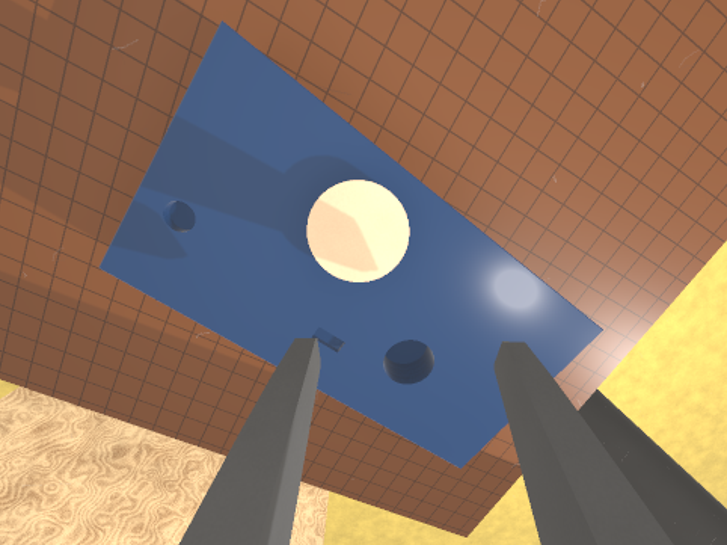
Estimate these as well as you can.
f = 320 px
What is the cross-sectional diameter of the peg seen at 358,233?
0.043 m.
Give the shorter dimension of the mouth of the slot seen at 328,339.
0.007 m.
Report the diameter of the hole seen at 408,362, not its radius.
0.026 m.
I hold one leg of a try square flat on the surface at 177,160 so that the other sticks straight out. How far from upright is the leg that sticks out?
0°.
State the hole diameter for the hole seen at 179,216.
0.013 m.
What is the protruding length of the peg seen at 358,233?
0.008 m.
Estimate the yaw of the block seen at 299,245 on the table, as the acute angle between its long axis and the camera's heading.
55°.
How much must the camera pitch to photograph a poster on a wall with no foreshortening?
73°.
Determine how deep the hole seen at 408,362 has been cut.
0.019 m.
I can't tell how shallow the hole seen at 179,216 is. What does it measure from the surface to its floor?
0.005 m.
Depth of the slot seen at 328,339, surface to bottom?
0.003 m.
